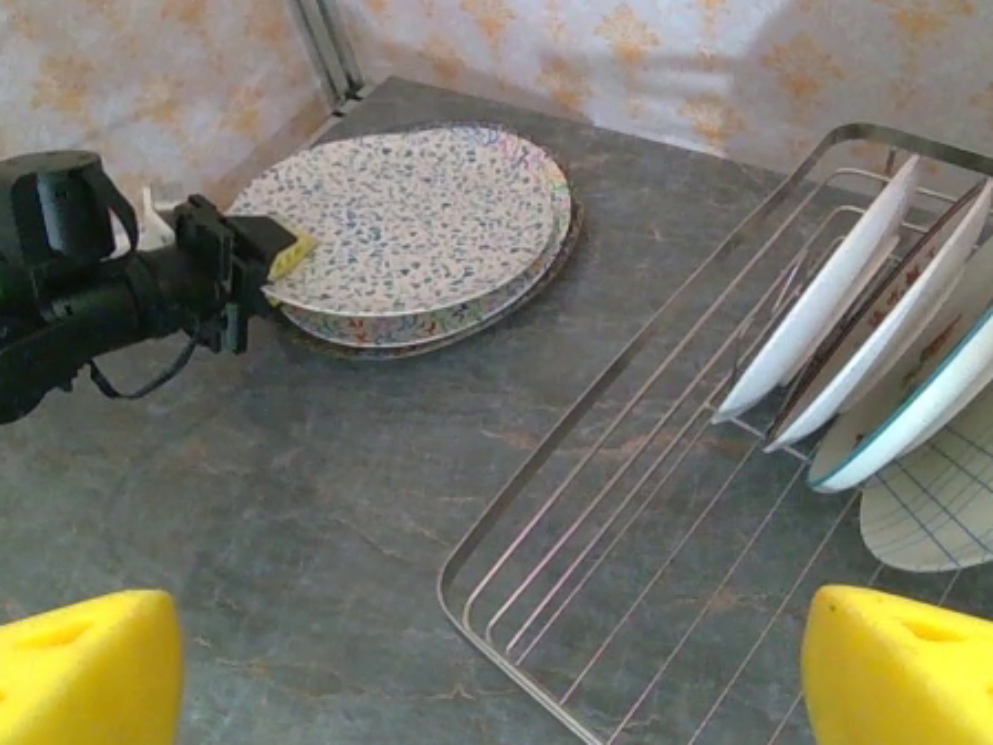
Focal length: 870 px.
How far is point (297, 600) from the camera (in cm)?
53.0
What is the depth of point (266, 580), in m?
0.542
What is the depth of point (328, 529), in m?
0.558
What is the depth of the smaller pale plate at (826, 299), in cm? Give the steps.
True span ≈ 14.4 cm
Edges: (736, 414), (915, 184)
Apparent span = √((915 − 736)² + (414 − 184)²) = 291 px
Depth = focal length × true span / apparent span = 870 × 14.4 / 291 = 43.1 cm
